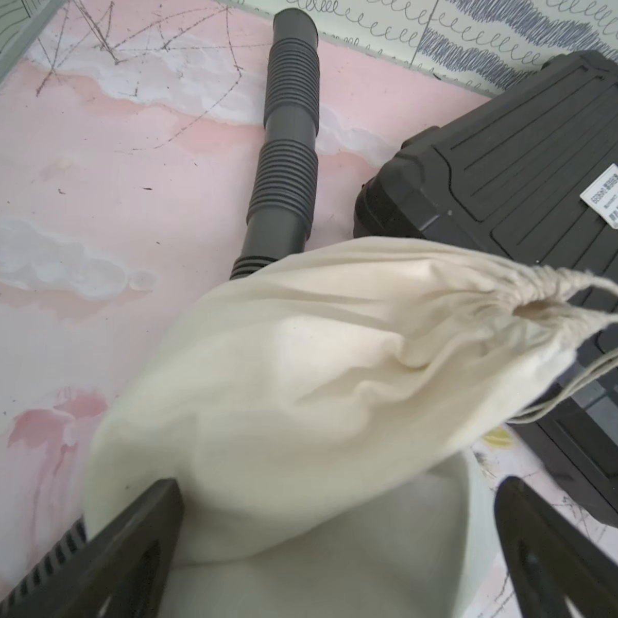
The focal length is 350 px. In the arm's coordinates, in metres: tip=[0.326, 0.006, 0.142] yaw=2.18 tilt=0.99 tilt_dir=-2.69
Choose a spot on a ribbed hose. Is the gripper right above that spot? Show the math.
Ribbed hose: at (284, 194)
Spot straight below the gripper: (290, 500)
Offset right in the image ~ -0.020 m
Offset up in the image ~ 0.170 m
Image right, in the arm's axes = (cos(yaw), sin(yaw)) = (cos(2.18), sin(2.18)) = (-0.572, 0.820)
Image up, in the arm's axes = (-sin(yaw), cos(yaw)) = (-0.820, -0.572)
Move = offset right * image right + offset up * image up = -0.020 * (-0.572, 0.820) + 0.170 * (-0.820, -0.572) = (-0.128, -0.114) m
New position = tip + move = (0.326, 0.006) + (-0.128, -0.114) = (0.198, -0.108) m
Distance to move = sqrt((-0.128)**2 + (-0.114)**2) = 0.171 m
Lined up (within 0.02 m)? 0.171 >= 0.02, so no
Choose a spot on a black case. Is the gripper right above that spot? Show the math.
Black case: at (483, 183)
Spot straight below the gripper: (290, 500)
Offset right in the image ~ 0.112 m
Offset up in the image ~ 0.178 m
Image right, in the arm's axes = (cos(yaw), sin(yaw)) = (cos(2.18), sin(2.18)) = (-0.572, 0.820)
Image up, in the arm's axes = (-sin(yaw), cos(yaw)) = (-0.820, -0.572)
Move = offset right * image right + offset up * image up = 0.112 * (-0.572, 0.820) + 0.178 * (-0.820, -0.572) = (-0.210, -0.010) m
New position = tip + move = (0.326, 0.006) + (-0.210, -0.010) = (0.116, -0.004) m
Distance to move = sqrt((-0.210)**2 + (-0.010)**2) = 0.210 m
Lined up (within 0.02 m)? 0.210 >= 0.02, so no
